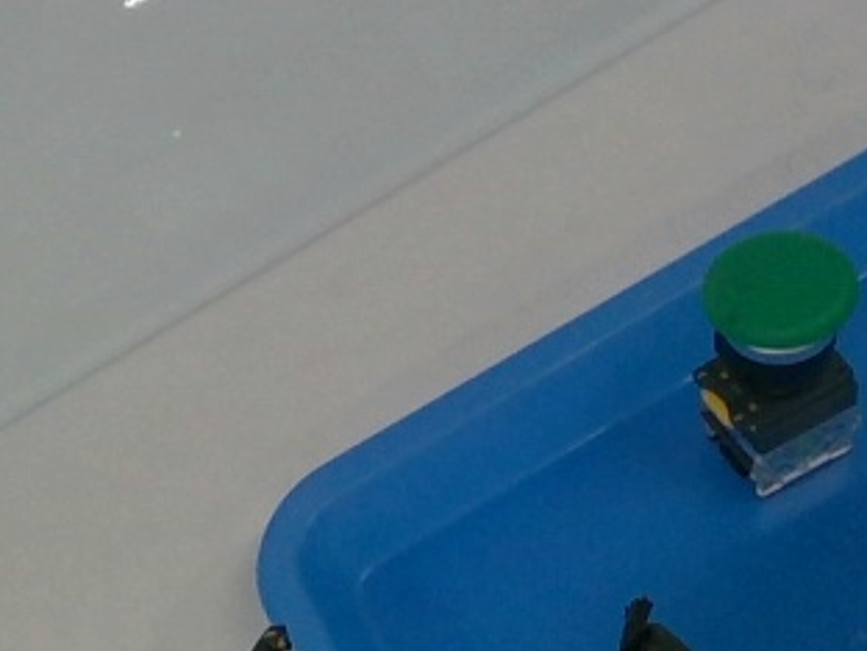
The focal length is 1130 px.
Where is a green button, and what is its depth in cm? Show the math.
Pixel: (782, 290)
Endpoints: (704, 292), (857, 292)
Span in the image = 857 − 704 = 153 px
Real span ≈ 3.6 cm
Distance = focal length × real span / span in the image = 1130 × 3.6 / 153 = 26.6 cm
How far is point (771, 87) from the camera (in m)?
0.442
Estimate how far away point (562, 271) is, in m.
0.414
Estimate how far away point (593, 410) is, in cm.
35.9
